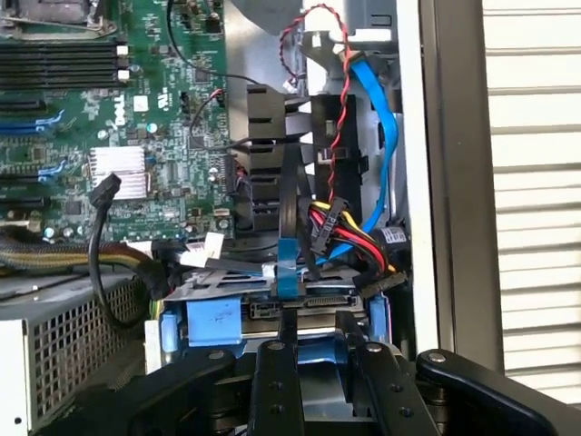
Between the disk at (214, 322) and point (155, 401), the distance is 98 mm.
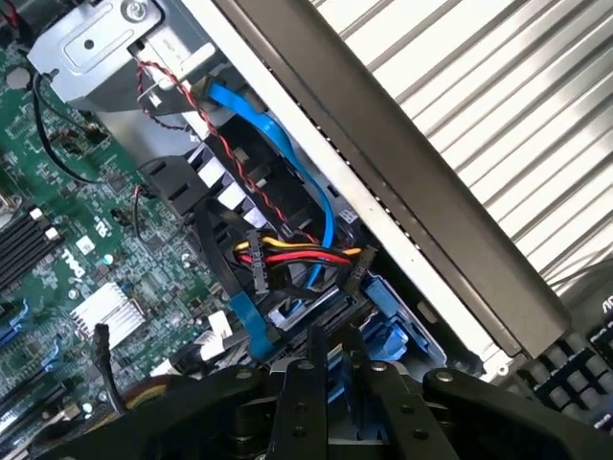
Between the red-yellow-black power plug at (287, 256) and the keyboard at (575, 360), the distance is 288 mm.
